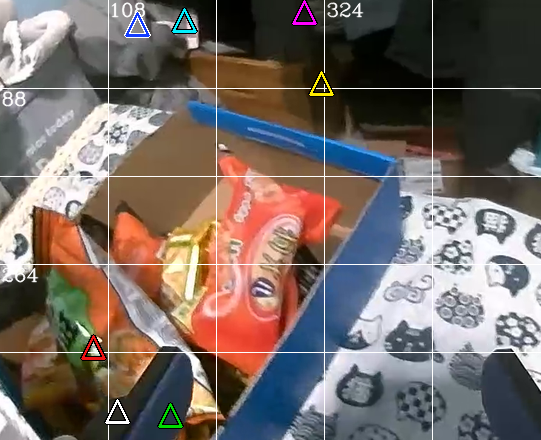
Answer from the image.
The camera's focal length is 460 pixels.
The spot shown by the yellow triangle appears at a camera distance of ninety centimetres.
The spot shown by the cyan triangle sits one hundred centimetres from the camera.
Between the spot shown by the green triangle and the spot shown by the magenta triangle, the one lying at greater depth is the spot shown by the magenta triangle.
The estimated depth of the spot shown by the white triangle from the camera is nine centimetres.
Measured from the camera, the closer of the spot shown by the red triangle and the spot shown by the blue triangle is the spot shown by the red triangle.
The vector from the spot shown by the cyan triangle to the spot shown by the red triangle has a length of ninety-four centimetres.
